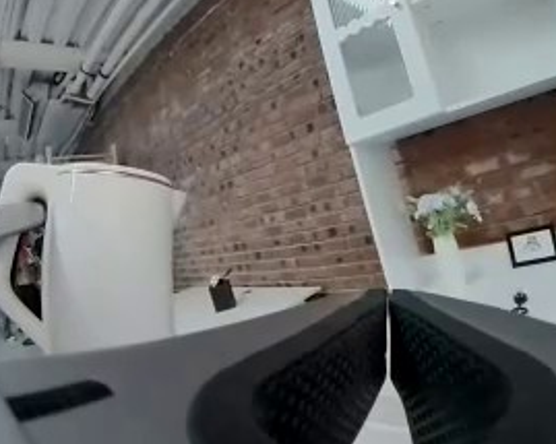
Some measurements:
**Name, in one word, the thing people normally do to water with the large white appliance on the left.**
Boiling

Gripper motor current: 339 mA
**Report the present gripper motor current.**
The gripper motor current is 339 mA.

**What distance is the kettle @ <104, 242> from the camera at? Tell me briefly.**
Close to 0.35 meters.

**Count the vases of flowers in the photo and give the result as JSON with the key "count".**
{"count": 1}

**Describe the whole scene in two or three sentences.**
A dark gripper with textured fingers reaches into an indoor space with a red brick wall and white furniture. A white kettle stands close by on the left, while flowers in a white vase and a small black-framed picture sit on the right. Pipes run along the ceiling at the upper left.

